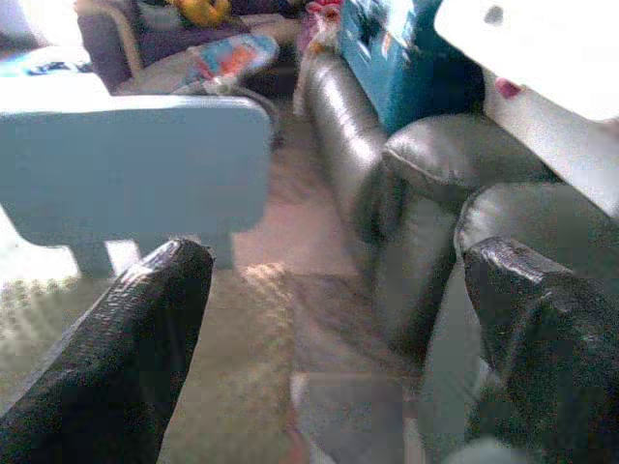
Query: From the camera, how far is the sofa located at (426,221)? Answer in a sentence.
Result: The sofa located at (426,221) is at a depth of 61.2 cm.
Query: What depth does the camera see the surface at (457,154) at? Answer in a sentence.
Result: The estimated depth of the surface at (457,154) from the camera is 53.7 cm.
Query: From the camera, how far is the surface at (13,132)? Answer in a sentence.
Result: The distance between the lens and the surface at (13,132) is 46.1 cm.
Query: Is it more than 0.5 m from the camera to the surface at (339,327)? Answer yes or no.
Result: yes
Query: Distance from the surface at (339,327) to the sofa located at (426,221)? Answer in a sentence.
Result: Measured point to point, the sofa located at (426,221) and the surface at (339,327) are 44.3 cm apart.
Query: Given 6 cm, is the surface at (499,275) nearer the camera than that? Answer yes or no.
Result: no
